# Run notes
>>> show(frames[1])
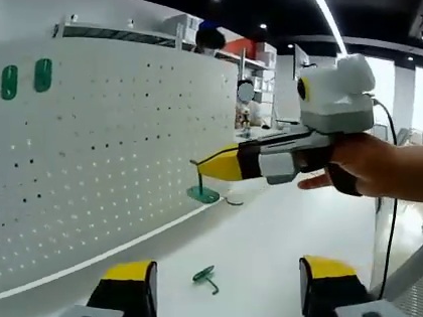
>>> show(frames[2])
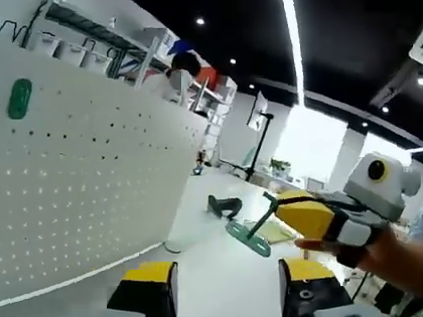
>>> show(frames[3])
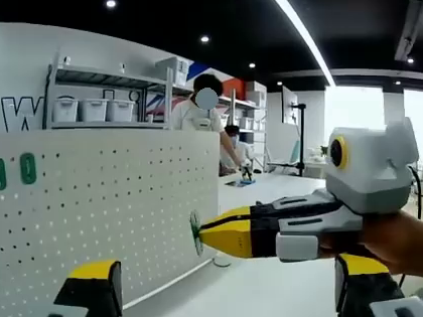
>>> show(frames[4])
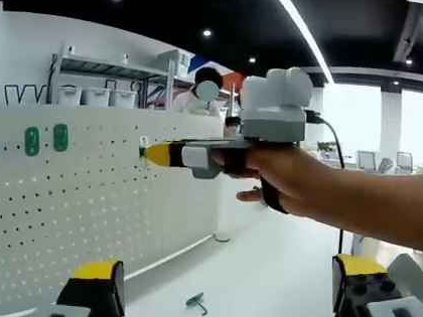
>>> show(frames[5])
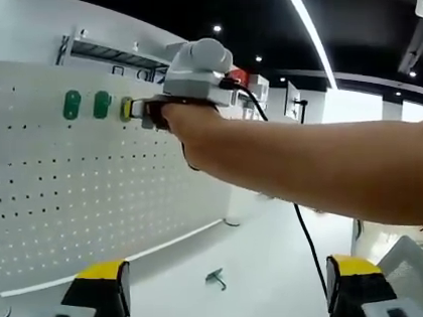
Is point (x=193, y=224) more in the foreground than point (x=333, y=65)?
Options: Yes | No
Yes

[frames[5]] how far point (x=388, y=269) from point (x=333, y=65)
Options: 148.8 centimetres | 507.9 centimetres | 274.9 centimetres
507.9 centimetres

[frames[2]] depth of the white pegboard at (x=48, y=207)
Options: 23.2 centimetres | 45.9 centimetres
23.2 centimetres

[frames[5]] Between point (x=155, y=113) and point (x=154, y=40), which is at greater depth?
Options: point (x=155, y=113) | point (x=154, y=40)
point (x=154, y=40)

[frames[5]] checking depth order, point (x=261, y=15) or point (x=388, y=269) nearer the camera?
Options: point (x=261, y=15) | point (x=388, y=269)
point (x=388, y=269)

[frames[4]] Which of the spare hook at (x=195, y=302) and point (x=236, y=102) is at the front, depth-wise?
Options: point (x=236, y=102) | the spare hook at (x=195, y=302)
the spare hook at (x=195, y=302)

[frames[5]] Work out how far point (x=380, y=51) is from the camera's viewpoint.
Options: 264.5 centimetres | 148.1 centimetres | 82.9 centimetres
264.5 centimetres

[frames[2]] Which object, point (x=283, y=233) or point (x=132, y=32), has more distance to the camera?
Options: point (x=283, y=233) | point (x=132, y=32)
point (x=132, y=32)

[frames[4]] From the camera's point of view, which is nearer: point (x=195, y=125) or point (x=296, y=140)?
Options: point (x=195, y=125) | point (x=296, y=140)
point (x=296, y=140)

